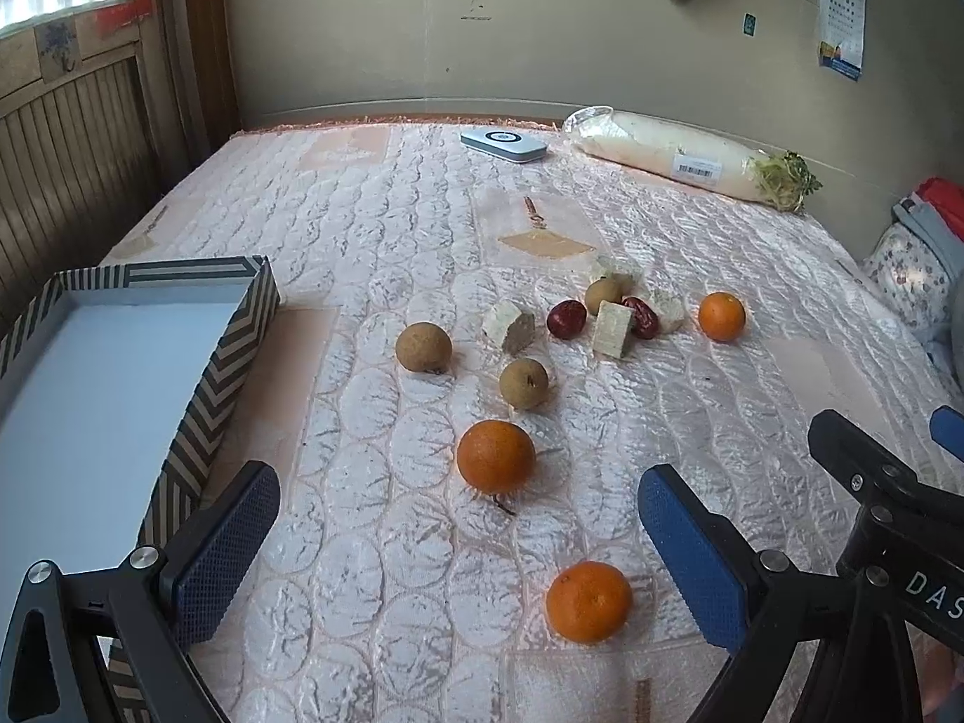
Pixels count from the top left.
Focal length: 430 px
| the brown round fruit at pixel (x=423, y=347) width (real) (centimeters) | 2.9 |
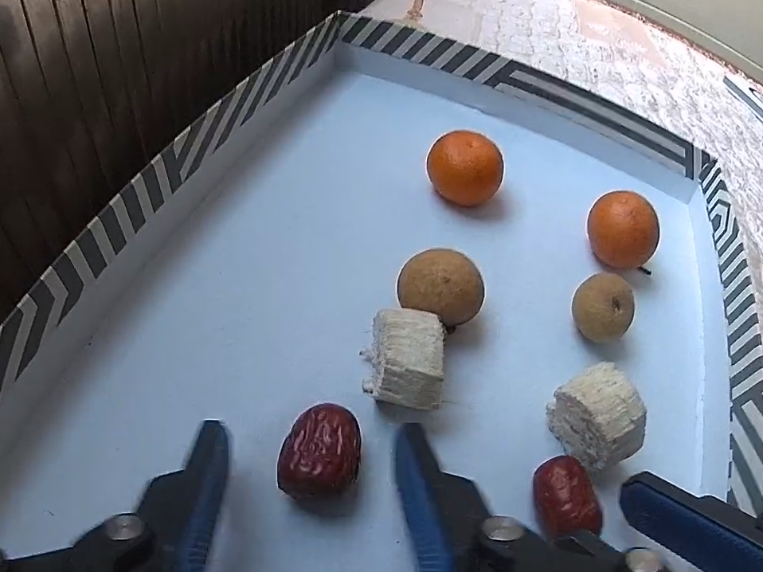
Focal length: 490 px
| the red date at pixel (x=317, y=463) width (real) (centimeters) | 2.1 |
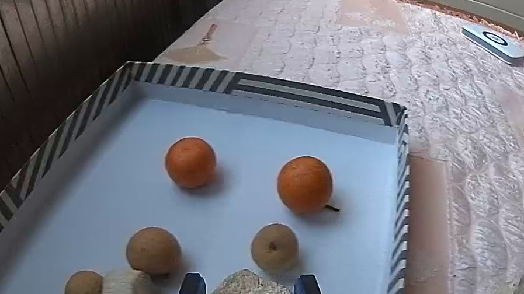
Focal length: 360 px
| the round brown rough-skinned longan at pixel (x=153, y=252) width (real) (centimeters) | 2.8 |
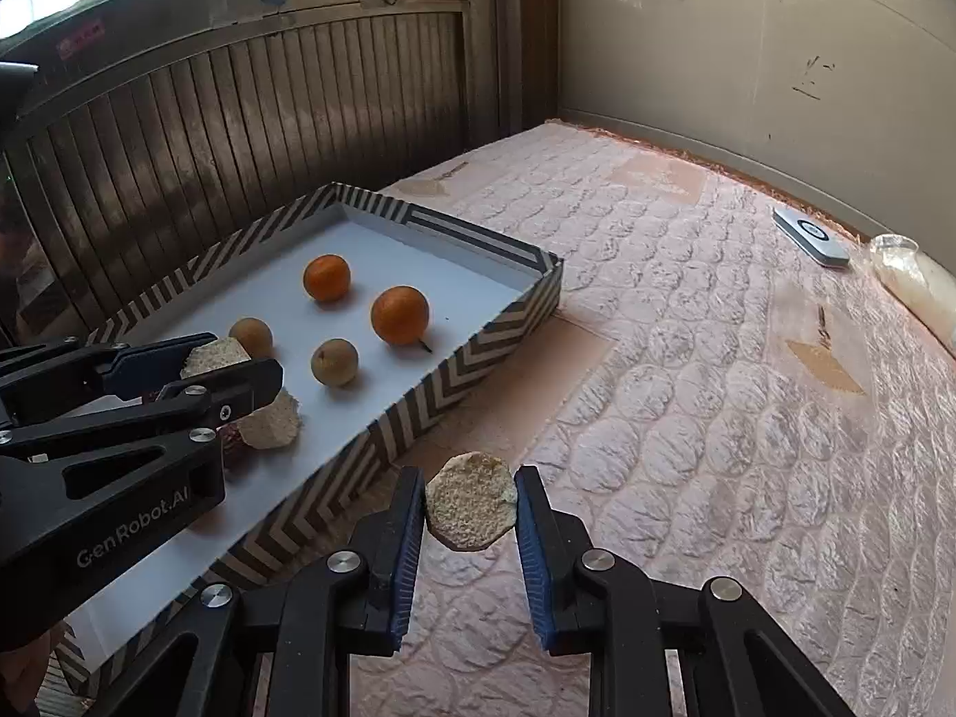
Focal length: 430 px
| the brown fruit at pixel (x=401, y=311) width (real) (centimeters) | 3.1 |
